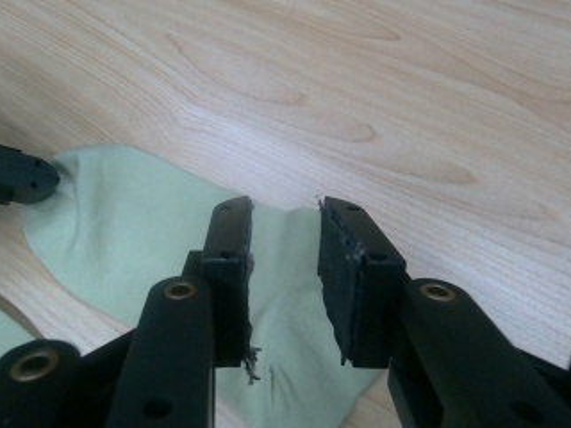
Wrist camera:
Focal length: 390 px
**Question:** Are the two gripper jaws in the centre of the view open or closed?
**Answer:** Open, with a gap between them

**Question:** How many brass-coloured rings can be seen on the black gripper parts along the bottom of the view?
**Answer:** Three

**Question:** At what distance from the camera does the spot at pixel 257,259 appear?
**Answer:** 18.1 cm

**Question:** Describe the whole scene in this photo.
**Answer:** A pale green piece of fabric lies on a light wood-grain surface. The black jaws of a gripper reach in from the bottom of the view, and another dark tool tip touches the fabric at the left.

